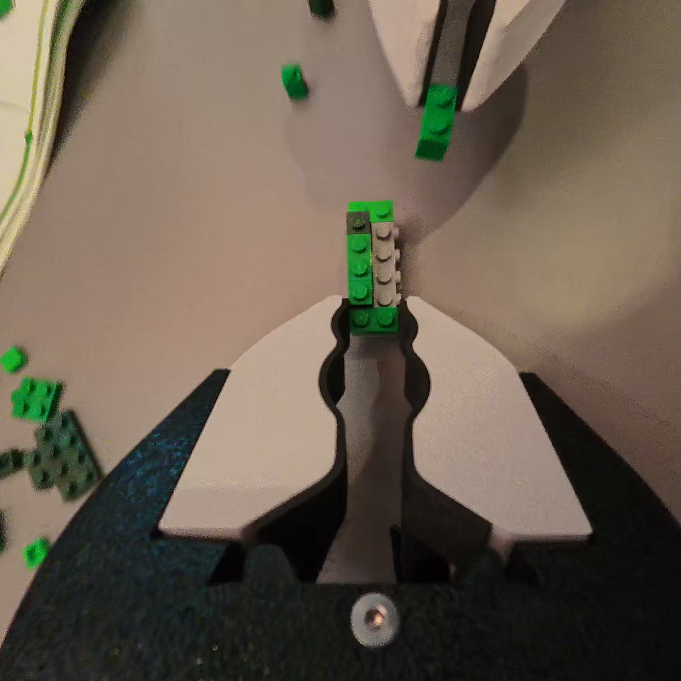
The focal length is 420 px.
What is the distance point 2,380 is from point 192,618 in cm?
18.3

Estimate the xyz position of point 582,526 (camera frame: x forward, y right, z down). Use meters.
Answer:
(0.062, 0.038, 0.028)

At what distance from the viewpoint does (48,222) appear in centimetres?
19.7

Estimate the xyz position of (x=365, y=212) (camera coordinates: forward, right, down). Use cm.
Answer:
(14.0, 1.0, -4.4)

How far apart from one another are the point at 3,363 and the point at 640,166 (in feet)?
0.866

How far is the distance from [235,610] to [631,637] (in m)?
0.049

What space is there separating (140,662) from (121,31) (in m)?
0.260

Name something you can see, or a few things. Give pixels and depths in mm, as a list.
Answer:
- bright green two-stud plate [437,128]: 104 mm
- pale grey table [679,264]: 136 mm
- small green-and-grey lego assembly [372,264]: 143 mm

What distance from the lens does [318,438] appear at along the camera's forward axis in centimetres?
7.9

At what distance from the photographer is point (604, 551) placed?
0.193 ft

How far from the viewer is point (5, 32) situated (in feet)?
0.637

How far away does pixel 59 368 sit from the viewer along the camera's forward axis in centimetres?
18.2

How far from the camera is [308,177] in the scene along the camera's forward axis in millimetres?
173

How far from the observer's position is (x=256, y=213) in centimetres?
17.5

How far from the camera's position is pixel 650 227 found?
14.0cm
